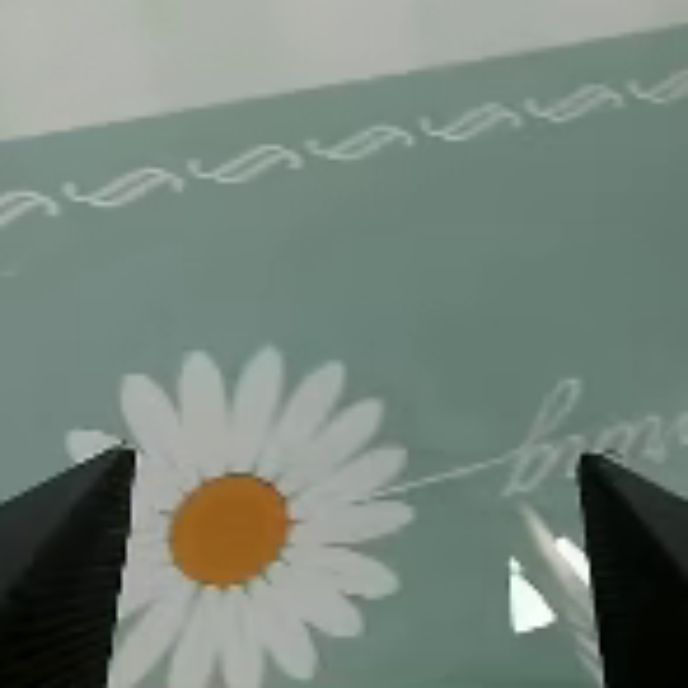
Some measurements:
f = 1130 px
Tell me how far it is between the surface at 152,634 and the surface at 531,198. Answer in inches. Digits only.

7.1

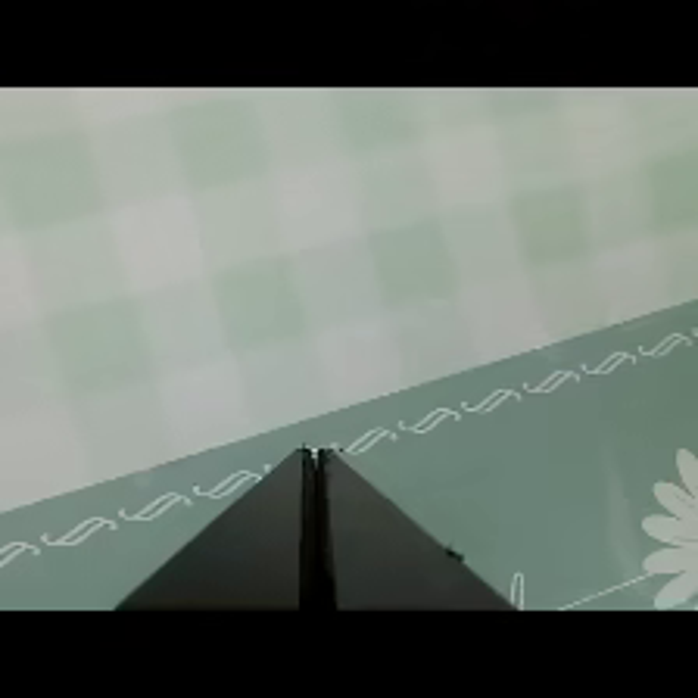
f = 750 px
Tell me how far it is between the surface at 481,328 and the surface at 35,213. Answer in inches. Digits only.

8.6

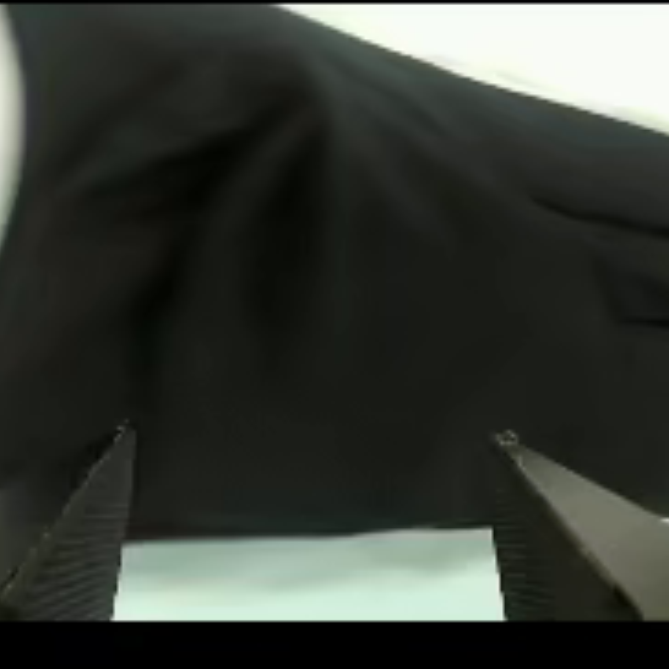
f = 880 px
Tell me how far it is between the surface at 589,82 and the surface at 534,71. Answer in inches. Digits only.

1.2

